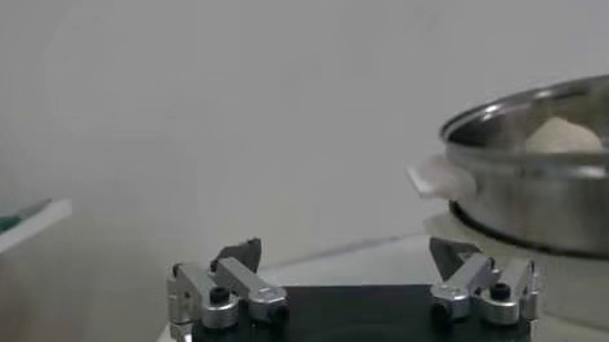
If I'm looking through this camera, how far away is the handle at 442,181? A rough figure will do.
14 in
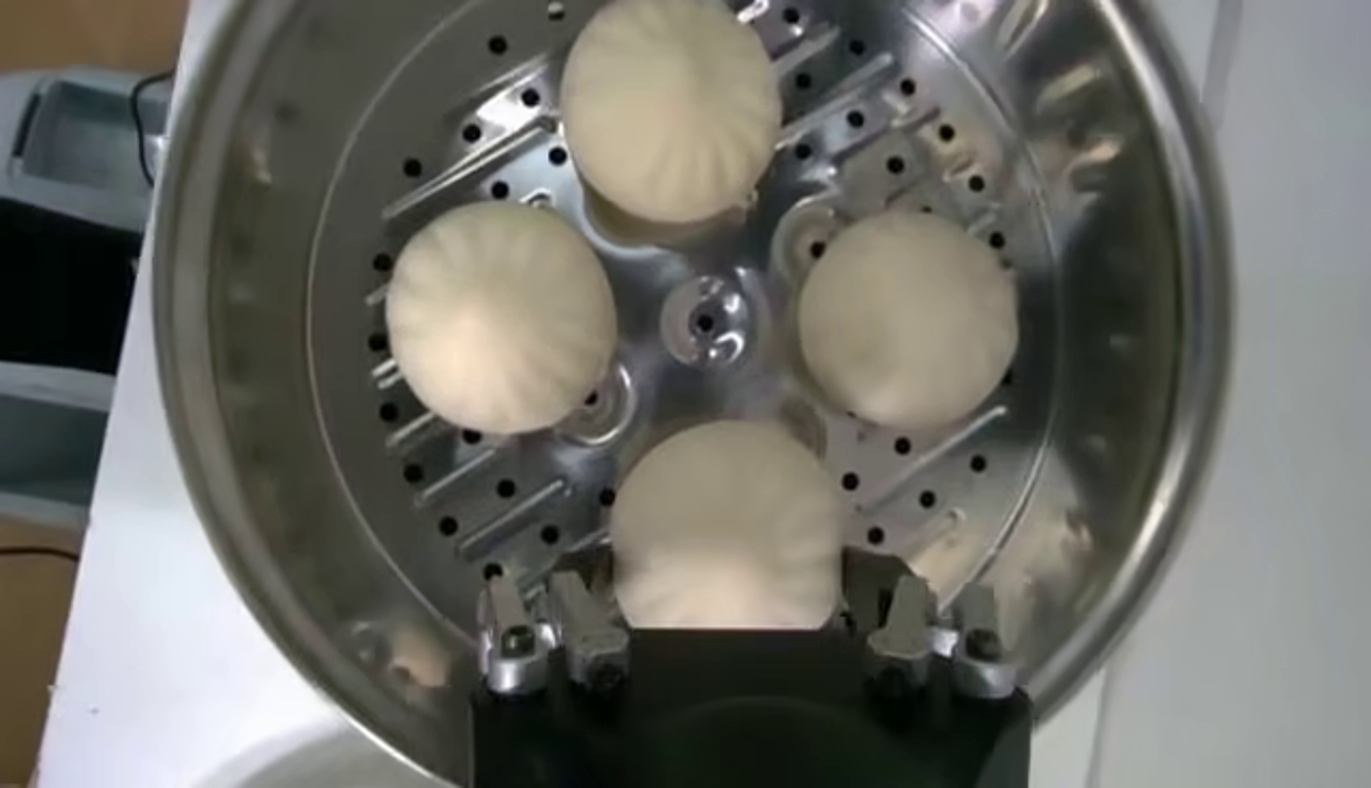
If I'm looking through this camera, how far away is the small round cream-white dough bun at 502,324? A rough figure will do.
9 in
